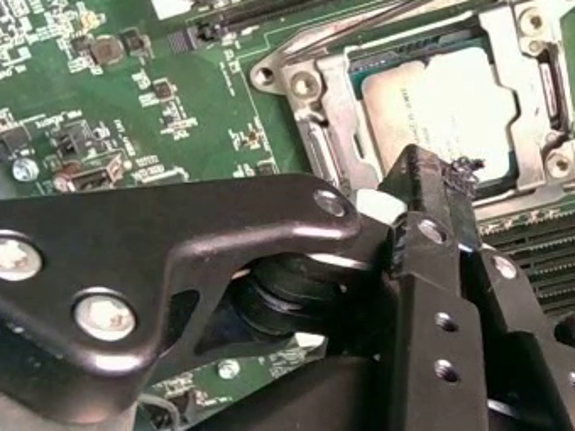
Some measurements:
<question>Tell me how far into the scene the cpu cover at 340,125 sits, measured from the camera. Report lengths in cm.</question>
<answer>20.6 centimeters</answer>
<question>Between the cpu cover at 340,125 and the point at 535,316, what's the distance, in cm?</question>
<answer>10.9 centimeters</answer>
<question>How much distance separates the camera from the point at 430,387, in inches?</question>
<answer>3.1 inches</answer>
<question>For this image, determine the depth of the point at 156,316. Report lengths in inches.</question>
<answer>3.0 inches</answer>
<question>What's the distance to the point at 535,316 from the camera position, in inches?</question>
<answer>4.3 inches</answer>
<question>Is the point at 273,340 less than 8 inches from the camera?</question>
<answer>Yep</answer>
